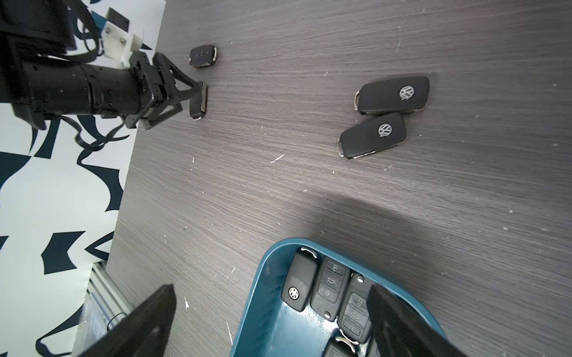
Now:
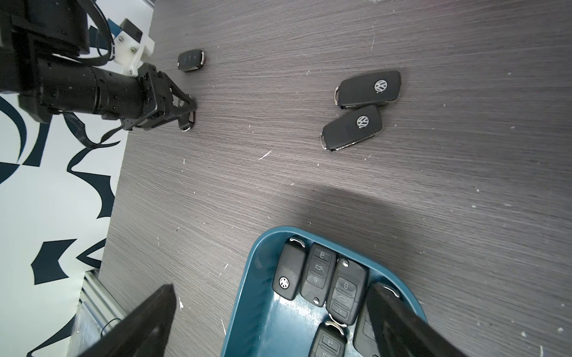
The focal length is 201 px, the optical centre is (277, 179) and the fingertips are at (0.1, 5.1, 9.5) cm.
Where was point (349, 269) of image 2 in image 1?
[364, 285]
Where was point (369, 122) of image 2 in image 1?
[391, 131]
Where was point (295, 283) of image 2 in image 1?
[305, 294]
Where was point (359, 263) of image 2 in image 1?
[374, 281]
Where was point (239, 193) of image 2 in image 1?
[249, 196]
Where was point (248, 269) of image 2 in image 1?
[258, 277]
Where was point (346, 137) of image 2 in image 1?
[366, 146]
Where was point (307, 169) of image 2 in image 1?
[321, 176]
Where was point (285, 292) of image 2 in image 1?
[294, 303]
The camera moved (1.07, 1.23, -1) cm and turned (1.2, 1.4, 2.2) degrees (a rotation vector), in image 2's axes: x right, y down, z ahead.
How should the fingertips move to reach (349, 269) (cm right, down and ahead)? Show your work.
Match in image 1: (364, 285)
Lens distortion: small
Corrected for the turn = (364, 285) rotated by (-1.2, -1.4, -2.2) degrees = (363, 286)
Shift in y = 286 − 269 = 17 px
Pixels from centre = 286 − 179 = 107 px
Depth = (focal length × move down − pixels from centre × move ahead) / shift = (201 × 1.23 − 107 × (-1)) / 17 = (247.23 − (-107)) / 17 = 354.23 / 17 = 20.8 cm
Right of the camera ≈ 7.5 cm
Down from the camera ≈ 8.7 cm
From the fingertips = (right, down, depth) − fingertips = (7.5, 8.7, 20.8) − (0.1, 5.1, 9.5) = (7.4, 3.6, 11.3) cm
If I closed now, would that point be between the fingertips? no
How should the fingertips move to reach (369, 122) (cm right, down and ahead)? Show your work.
Match in image 1: (391, 131)
Lens distortion: small, but non-square pixels can throw off triangulation
Depth ≈ 22.1 cm
Right of the camera ≈ 10.1 cm
Down from the camera ≈ -5.9 cm
From the fingertips = (right, down, depth) − fingertips = (10.1, -5.9, 22.1) − (0.1, 5.1, 9.5) = (10.0, -11.0, 12.6) cm
If I closed now, would that point be between the fingertips? no
